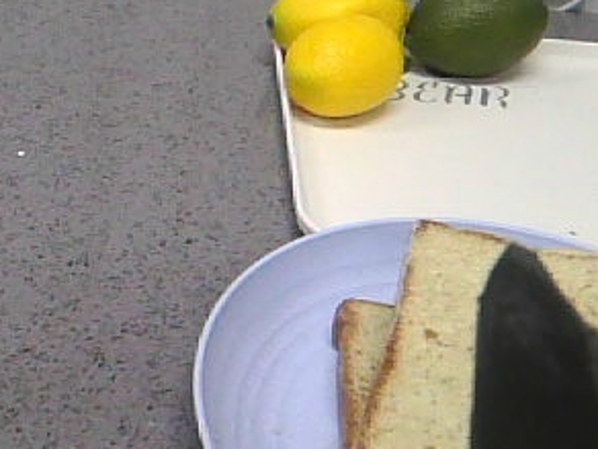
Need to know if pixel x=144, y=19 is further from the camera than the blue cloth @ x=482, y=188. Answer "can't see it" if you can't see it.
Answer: can't see it
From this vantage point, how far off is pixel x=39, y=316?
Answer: Its depth is about 39.8 cm.
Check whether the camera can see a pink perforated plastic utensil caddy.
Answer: No.
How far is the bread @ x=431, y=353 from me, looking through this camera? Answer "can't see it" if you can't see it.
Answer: About 35.8 cm.
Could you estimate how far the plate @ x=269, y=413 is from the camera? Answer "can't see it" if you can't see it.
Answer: 36.7 cm from the camera.
